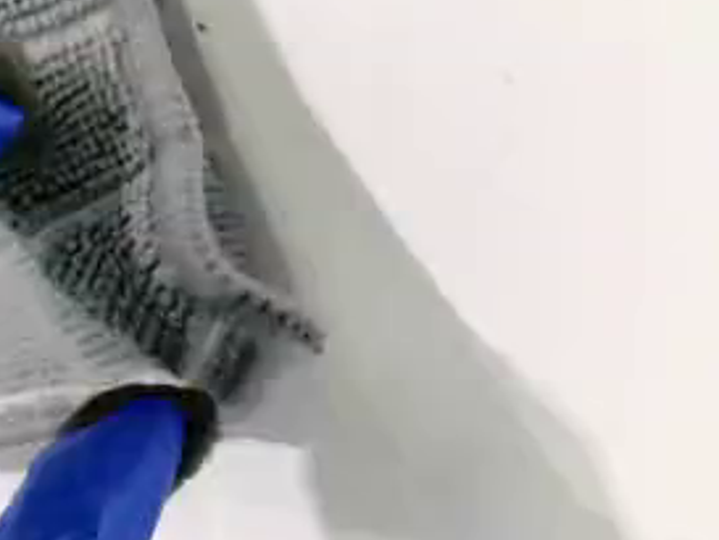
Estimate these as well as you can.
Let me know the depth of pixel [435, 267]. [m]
0.16
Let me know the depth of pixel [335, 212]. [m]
0.17
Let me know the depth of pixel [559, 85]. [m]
0.15
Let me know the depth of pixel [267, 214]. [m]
0.17
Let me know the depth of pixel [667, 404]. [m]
0.15
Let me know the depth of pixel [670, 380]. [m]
0.15
